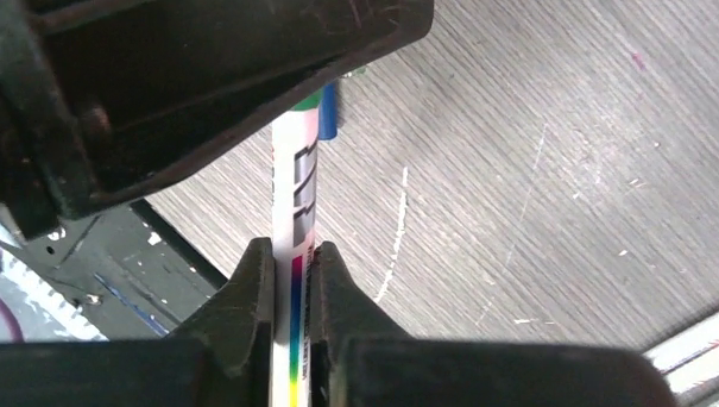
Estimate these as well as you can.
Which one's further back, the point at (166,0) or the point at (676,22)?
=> point at (676,22)
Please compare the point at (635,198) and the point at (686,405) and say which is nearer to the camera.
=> point at (686,405)
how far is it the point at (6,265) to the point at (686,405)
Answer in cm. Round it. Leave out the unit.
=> 40
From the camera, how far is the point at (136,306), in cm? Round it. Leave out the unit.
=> 32
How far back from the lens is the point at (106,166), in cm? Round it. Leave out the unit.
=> 6
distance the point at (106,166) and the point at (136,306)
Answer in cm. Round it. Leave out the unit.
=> 29
